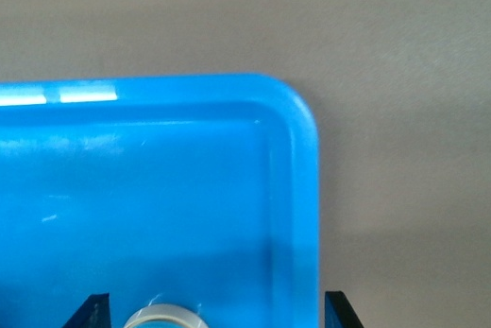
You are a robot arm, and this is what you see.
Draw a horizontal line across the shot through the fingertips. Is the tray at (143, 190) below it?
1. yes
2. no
2
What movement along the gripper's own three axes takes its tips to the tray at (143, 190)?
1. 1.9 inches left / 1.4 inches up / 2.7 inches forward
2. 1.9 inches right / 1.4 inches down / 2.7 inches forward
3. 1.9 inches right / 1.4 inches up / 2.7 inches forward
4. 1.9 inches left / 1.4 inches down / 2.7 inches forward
1
